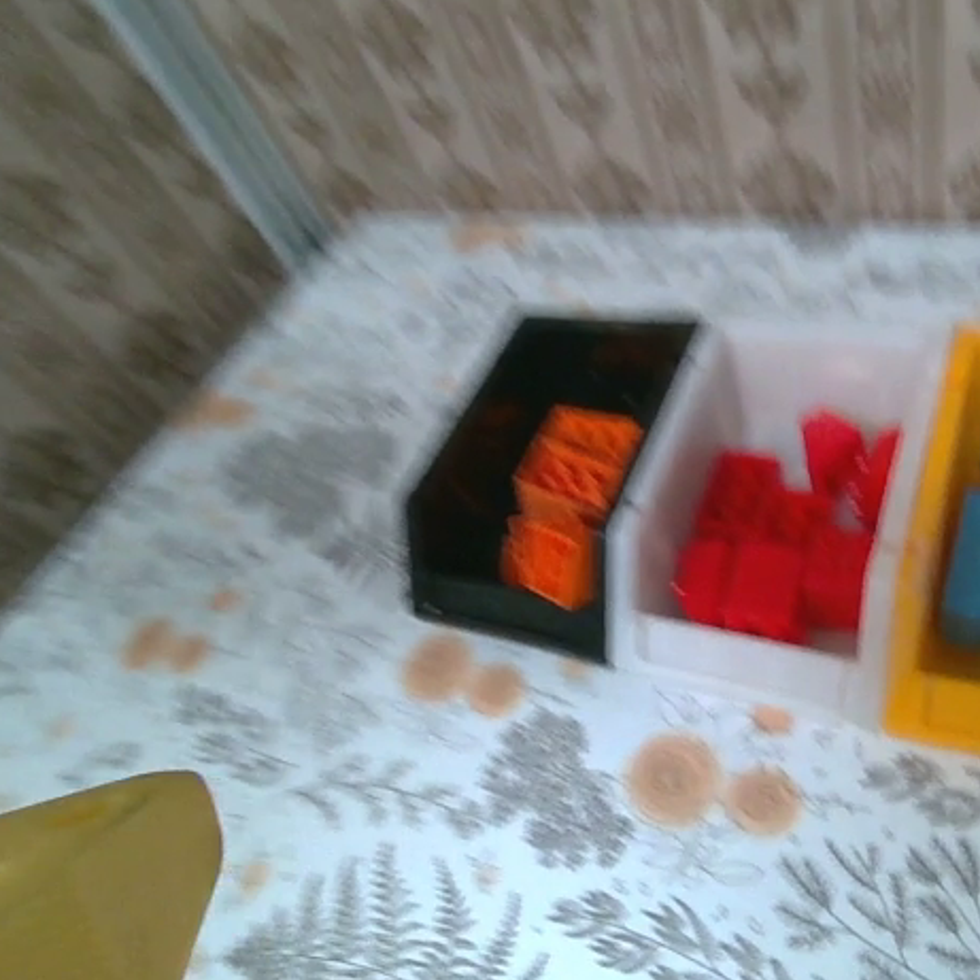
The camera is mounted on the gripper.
The distance separating the white bin near <745, 651> from the fingertips is 10 in.
The distance separating the black bin near <447, 502> from the fingertips is 14 in.
